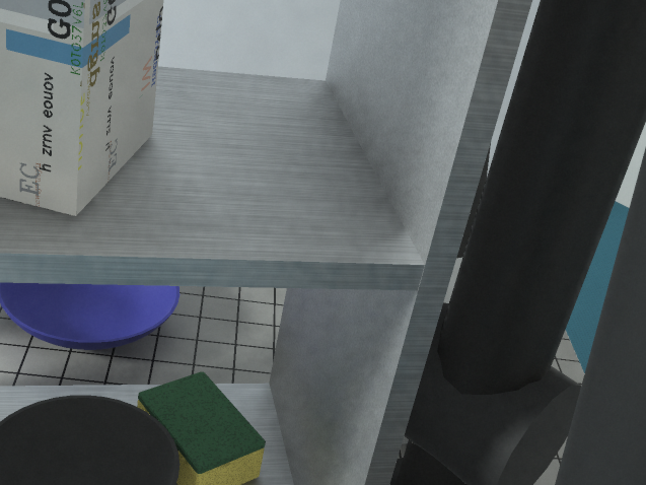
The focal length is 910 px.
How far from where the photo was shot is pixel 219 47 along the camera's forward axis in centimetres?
89.3

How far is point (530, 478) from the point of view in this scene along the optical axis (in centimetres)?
61.2

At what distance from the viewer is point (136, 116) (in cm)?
49.2

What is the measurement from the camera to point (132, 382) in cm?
79.2

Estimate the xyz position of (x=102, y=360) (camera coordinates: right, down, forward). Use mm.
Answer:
(-195, 105, 809)

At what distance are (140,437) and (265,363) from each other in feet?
0.619

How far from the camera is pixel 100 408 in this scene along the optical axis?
26.91 inches

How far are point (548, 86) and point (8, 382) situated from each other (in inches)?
20.41

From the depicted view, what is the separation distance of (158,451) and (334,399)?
14.8 centimetres

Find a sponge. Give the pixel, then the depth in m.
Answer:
(205, 434), 0.678 m

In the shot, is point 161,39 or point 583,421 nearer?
point 583,421

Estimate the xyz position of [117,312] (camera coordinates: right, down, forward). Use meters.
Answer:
(-0.195, 0.066, 0.865)

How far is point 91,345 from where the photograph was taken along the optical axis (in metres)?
0.777

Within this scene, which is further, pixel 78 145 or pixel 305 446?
pixel 305 446

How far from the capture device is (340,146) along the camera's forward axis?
56.2 centimetres

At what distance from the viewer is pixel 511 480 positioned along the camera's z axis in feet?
1.902

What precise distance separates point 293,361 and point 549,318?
24.1cm
